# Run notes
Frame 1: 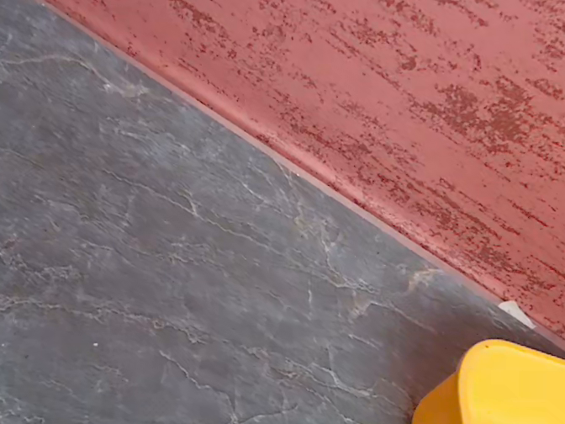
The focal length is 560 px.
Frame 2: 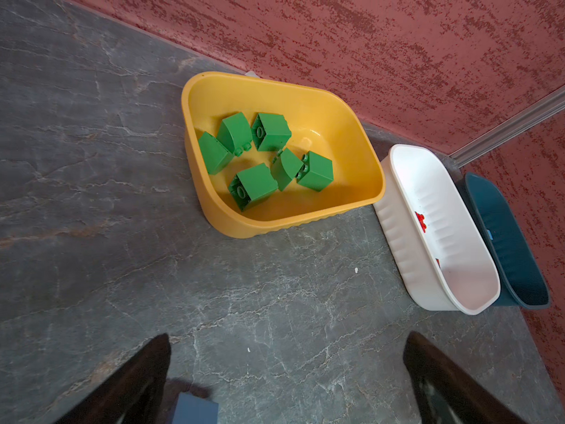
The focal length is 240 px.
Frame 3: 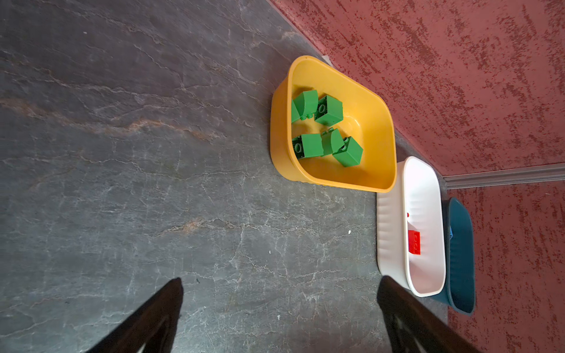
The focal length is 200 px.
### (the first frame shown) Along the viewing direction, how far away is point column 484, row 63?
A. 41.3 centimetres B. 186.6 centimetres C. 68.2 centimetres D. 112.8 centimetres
A. 41.3 centimetres

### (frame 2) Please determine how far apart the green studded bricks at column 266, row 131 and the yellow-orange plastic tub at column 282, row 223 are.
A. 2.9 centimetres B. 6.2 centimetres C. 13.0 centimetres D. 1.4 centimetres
C. 13.0 centimetres

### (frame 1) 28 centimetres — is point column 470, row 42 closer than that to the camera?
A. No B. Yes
A. No

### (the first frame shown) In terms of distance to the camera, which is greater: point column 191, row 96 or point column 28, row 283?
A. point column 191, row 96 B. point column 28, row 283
A. point column 191, row 96

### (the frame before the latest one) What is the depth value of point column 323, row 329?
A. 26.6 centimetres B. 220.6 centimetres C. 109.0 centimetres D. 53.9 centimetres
A. 26.6 centimetres

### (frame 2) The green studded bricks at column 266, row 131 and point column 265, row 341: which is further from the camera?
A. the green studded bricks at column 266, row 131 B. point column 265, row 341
A. the green studded bricks at column 266, row 131

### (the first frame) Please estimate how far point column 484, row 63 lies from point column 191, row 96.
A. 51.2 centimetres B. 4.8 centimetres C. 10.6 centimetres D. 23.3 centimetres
D. 23.3 centimetres

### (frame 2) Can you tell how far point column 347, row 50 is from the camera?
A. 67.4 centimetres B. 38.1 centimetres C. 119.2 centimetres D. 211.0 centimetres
B. 38.1 centimetres

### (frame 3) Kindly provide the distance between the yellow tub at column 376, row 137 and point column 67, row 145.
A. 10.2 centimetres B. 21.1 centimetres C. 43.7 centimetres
C. 43.7 centimetres

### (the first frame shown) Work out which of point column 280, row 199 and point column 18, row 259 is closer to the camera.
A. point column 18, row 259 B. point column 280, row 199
A. point column 18, row 259

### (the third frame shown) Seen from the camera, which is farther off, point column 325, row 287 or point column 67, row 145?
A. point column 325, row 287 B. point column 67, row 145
A. point column 325, row 287

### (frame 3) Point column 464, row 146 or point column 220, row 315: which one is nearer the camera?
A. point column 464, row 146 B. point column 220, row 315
B. point column 220, row 315

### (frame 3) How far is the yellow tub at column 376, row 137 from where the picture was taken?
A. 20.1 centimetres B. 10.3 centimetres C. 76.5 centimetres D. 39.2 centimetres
D. 39.2 centimetres

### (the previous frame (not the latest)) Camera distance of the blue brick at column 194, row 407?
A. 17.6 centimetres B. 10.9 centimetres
A. 17.6 centimetres

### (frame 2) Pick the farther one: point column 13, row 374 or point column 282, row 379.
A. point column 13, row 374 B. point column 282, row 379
B. point column 282, row 379

